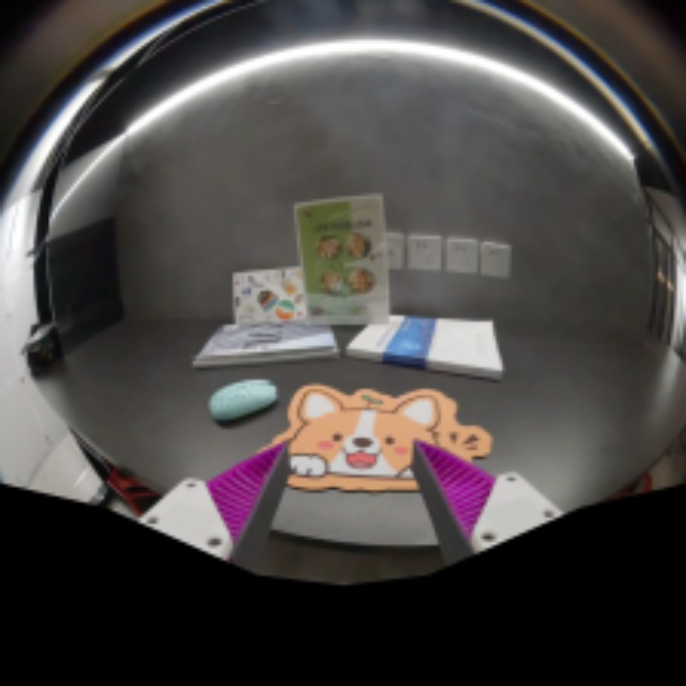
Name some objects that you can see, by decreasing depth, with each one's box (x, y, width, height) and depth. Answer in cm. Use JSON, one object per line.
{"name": "white patterned card", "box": [233, 266, 73, 59], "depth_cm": 71.2}
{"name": "white wall socket", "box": [386, 233, 18, 37], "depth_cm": 64.7}
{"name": "white wall socket", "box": [407, 236, 37, 34], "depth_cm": 64.4}
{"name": "white wall socket", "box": [447, 239, 34, 34], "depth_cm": 62.9}
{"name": "white wall socket", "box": [481, 242, 30, 37], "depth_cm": 61.3}
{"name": "green menu sign", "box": [294, 196, 95, 129], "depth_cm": 59.8}
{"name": "white book", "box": [193, 325, 147, 43], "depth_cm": 56.8}
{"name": "white book", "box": [346, 315, 156, 65], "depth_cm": 51.4}
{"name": "teal computer mouse", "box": [208, 380, 71, 43], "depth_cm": 34.6}
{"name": "orange corgi mat", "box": [270, 386, 223, 107], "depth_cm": 30.7}

